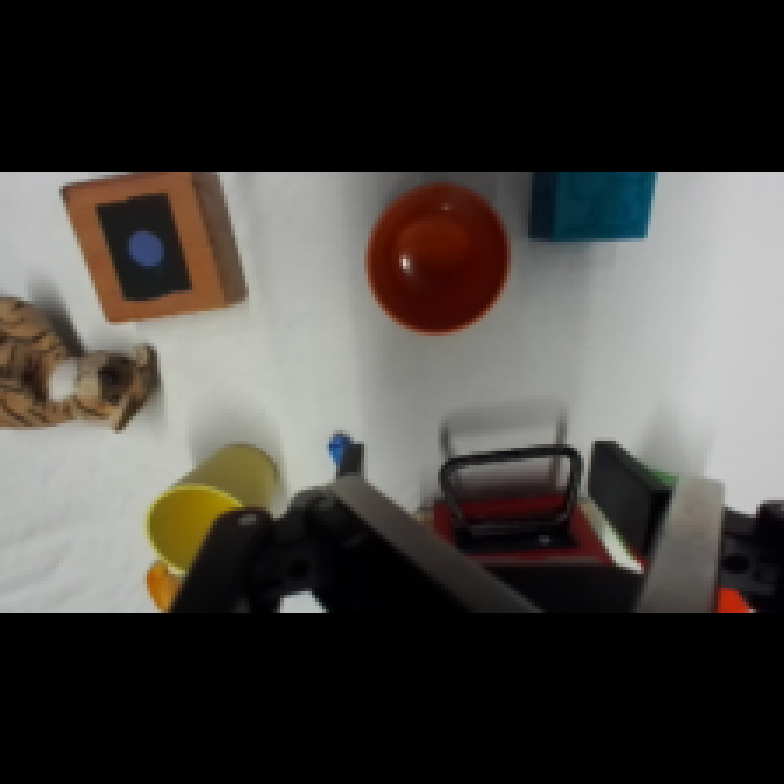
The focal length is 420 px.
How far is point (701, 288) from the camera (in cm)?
29.8
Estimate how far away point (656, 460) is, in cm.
34.0
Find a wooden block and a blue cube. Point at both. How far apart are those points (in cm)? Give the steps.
Wooden block: at (152, 243), depth ≈ 26.6 cm
Blue cube: at (568, 204), depth ≈ 24.0 cm
Gap across the image ≈ 25.2 cm
Depth gap = 26.6 − 24.0 = 2.6 cm
Total distance = √(gap across the image² + depth gap²) = √(25.2² + 2.6²) = 25.3 cm
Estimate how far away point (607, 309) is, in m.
0.30
